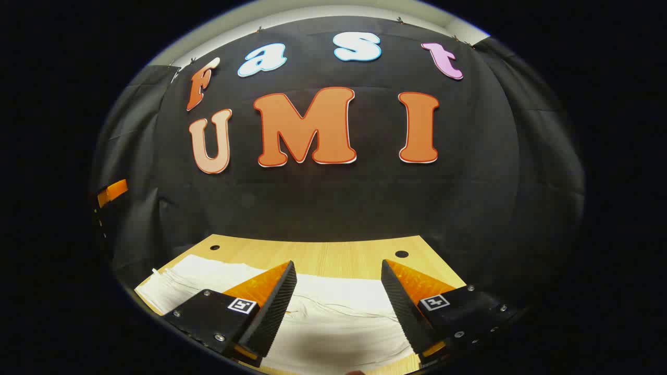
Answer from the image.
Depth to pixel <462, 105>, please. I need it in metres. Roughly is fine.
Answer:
about 0.46m
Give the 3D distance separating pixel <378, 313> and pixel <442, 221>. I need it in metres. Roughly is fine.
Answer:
about 0.57m
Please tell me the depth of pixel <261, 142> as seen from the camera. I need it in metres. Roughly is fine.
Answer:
about 0.54m
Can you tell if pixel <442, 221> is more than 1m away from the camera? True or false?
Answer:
false
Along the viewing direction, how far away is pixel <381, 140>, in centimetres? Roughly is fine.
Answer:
about 54cm
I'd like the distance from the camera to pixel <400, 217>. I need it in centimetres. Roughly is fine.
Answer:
about 65cm
